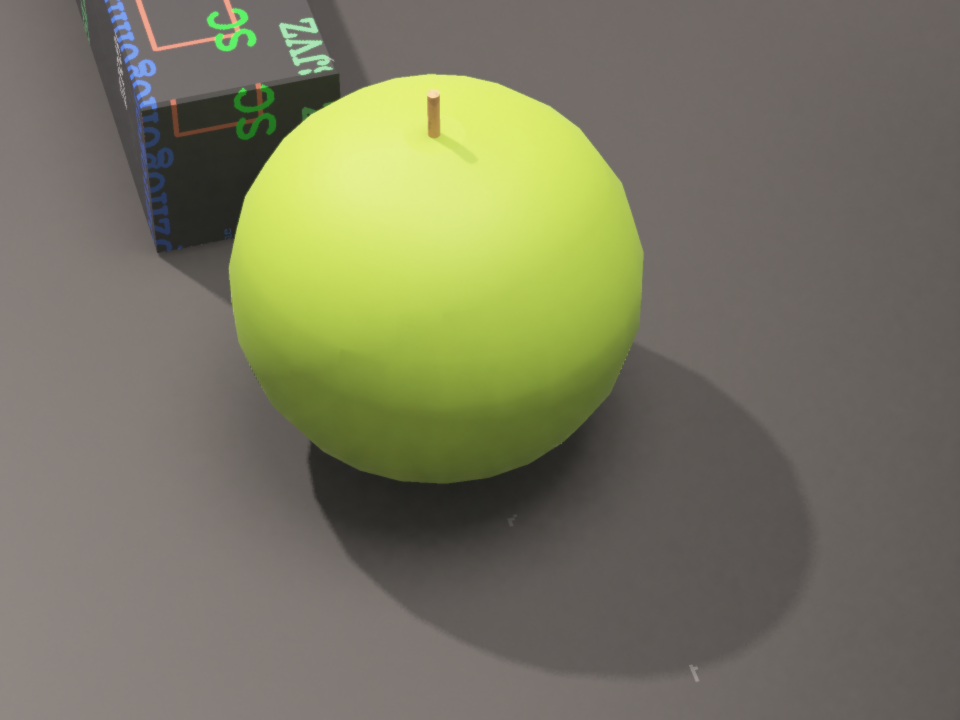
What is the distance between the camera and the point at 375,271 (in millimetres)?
567

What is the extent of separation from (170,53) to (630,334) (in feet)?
0.42

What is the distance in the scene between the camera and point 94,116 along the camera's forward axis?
2.304ft

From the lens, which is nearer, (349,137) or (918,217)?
(349,137)

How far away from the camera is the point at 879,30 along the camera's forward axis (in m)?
0.72

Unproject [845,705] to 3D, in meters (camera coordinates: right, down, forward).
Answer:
(0.071, 0.067, 0.577)

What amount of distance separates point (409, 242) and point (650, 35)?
0.17 meters

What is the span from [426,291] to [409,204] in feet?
0.06

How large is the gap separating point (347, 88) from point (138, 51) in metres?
0.07

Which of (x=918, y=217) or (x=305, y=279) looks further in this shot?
(x=918, y=217)

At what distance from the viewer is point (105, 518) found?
613 millimetres

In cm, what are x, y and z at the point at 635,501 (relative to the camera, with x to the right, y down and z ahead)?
(3.2, 2.9, 61.5)

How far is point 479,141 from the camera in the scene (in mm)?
578

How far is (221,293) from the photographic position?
25.97 inches

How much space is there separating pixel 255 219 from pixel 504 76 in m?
0.14

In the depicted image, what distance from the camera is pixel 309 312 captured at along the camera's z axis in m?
0.57

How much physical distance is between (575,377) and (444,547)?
0.05 metres

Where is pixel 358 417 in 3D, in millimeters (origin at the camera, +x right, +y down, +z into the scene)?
(-24, 11, 579)

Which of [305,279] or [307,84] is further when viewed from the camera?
[307,84]

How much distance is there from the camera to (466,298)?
56.6 cm

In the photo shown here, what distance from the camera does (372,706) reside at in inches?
22.74
